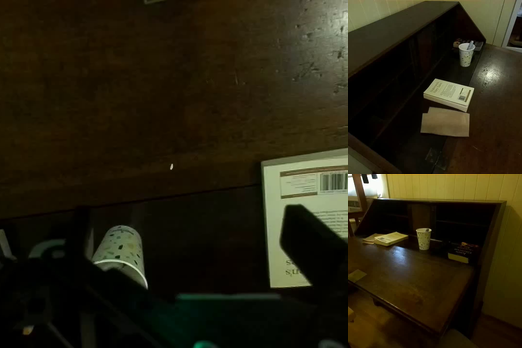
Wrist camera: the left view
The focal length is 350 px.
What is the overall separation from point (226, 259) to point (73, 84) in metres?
0.348

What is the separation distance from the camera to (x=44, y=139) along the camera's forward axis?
49.6cm

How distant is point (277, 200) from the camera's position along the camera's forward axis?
1.676ft

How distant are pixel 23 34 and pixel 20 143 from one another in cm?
15.2

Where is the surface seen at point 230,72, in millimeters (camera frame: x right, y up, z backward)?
(71, 131, -470)

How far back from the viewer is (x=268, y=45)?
0.461 metres

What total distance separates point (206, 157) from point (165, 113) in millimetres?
86

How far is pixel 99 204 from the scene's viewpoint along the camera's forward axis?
0.532 metres

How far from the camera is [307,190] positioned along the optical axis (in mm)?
506

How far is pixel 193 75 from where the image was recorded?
1.544ft

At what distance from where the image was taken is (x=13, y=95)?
474mm

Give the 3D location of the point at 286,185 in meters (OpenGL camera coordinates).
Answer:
(0.149, -0.016, -0.503)

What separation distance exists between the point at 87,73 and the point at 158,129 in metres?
0.124

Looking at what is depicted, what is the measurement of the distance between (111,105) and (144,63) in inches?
2.79

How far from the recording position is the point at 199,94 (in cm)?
48.0

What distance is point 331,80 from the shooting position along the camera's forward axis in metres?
0.478

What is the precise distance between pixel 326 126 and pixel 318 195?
91 millimetres

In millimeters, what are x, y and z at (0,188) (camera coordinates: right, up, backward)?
(-270, -23, -521)
